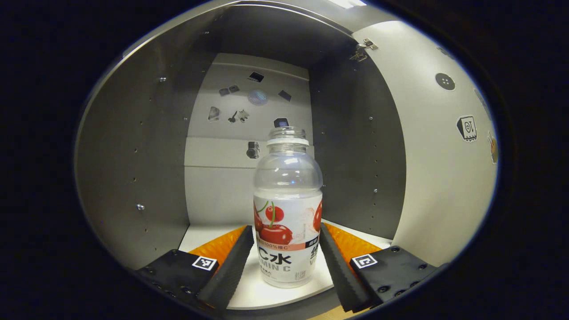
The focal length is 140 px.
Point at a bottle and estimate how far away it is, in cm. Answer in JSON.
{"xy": [287, 209], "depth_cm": 9.9}
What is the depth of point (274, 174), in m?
0.111
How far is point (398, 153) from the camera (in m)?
0.183
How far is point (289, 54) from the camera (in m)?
0.360
